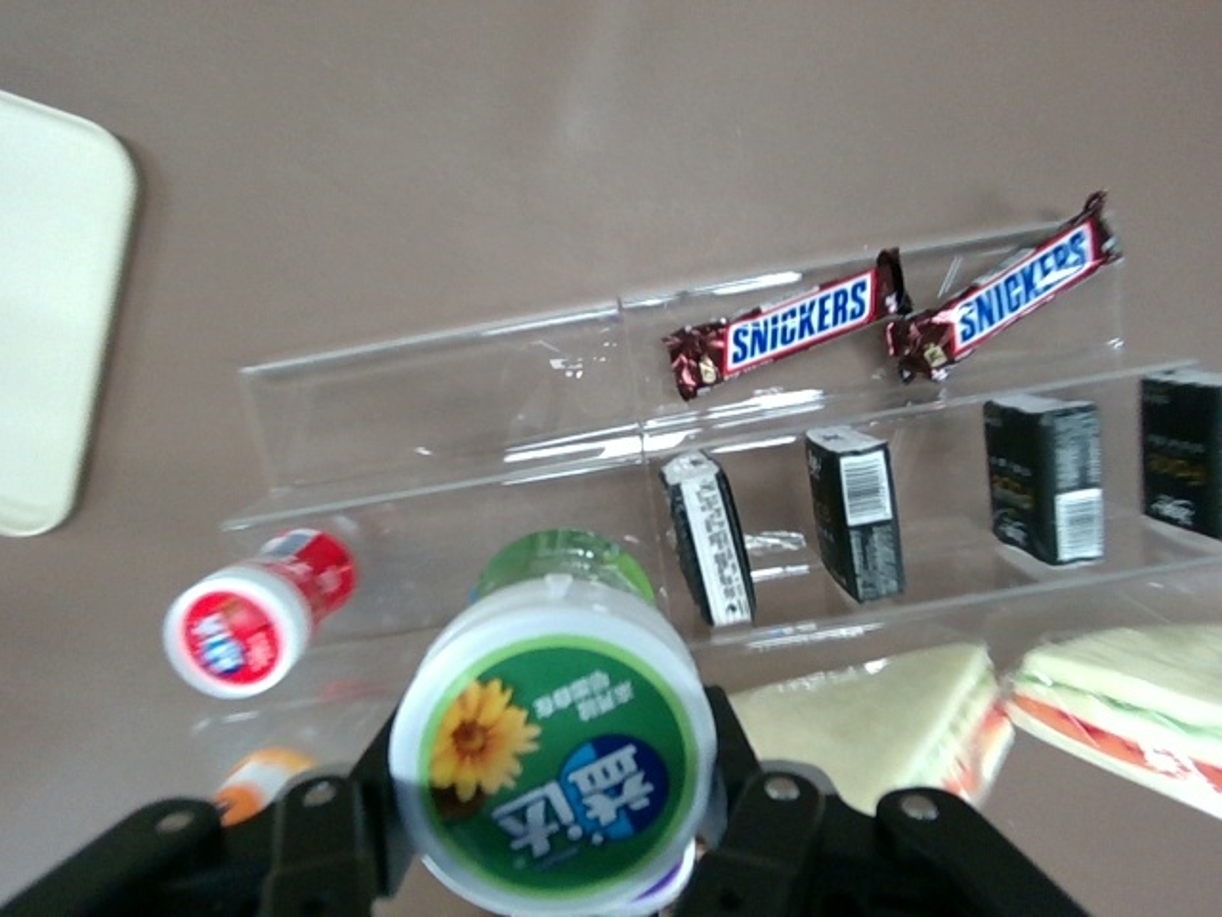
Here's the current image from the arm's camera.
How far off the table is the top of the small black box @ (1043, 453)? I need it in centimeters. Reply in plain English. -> Measured up from the table, the highest point of the small black box @ (1043, 453) is at 13.9 centimetres.
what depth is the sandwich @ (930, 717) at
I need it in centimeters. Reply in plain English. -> From where the picture was taken, the sandwich @ (930, 717) is about 29.6 centimetres away.
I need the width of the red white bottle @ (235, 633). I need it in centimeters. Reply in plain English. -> Side to side, the width of the red white bottle @ (235, 633) is about 5.0 centimetres.
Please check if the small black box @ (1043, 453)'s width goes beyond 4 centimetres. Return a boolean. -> True
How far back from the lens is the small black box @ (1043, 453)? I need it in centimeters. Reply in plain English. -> The photo places the small black box @ (1043, 453) at a depth of 33.0 centimetres.
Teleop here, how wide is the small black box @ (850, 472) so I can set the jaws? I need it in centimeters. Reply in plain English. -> The breadth of the small black box @ (850, 472) is about 3.8 centimetres.
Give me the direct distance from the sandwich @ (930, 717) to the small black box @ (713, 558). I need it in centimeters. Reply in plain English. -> Between the sandwich @ (930, 717) and the small black box @ (713, 558), the distance is 11.0 centimetres.
